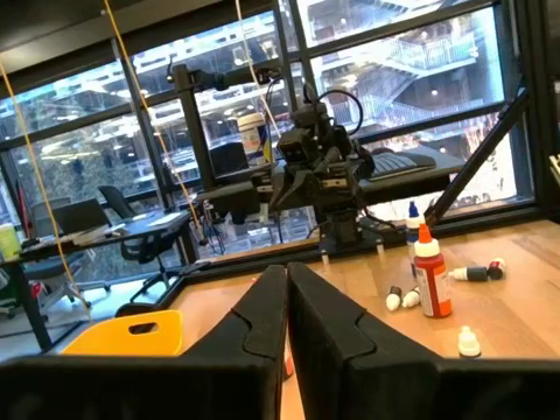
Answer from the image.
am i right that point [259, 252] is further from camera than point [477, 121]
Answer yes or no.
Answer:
no
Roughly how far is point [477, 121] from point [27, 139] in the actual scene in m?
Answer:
3.87
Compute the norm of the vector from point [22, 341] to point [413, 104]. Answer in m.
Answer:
3.83
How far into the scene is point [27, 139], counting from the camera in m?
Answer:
3.19
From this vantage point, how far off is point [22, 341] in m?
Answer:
2.99
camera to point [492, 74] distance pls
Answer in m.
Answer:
3.11
